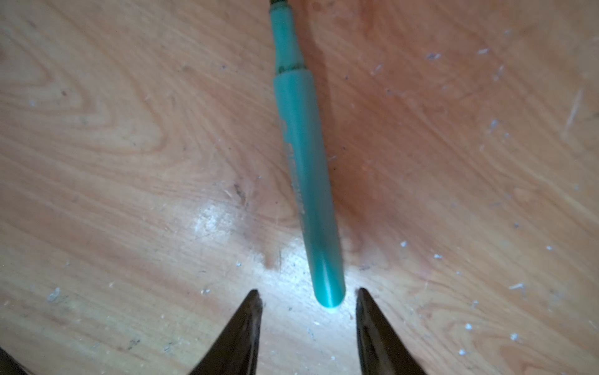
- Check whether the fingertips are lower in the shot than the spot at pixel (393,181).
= yes
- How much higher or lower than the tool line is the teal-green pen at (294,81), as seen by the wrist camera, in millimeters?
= 84 up
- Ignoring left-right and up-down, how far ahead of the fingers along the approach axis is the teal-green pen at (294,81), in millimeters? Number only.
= 18
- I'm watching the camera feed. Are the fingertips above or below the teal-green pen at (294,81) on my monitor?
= below
